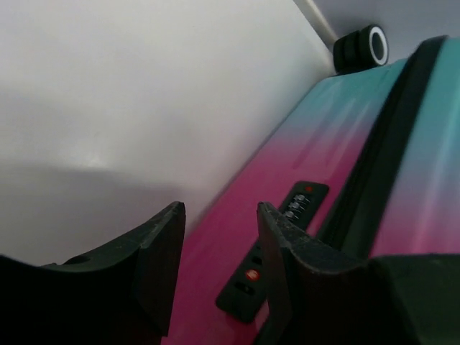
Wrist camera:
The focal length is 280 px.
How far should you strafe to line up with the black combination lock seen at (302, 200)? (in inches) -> right: 2.1 inches
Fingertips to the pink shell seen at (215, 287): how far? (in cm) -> 5.0 centimetres
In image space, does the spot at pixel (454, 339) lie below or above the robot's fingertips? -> below
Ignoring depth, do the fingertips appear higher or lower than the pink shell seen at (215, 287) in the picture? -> higher
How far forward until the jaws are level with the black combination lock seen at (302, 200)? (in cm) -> 2.0 centimetres
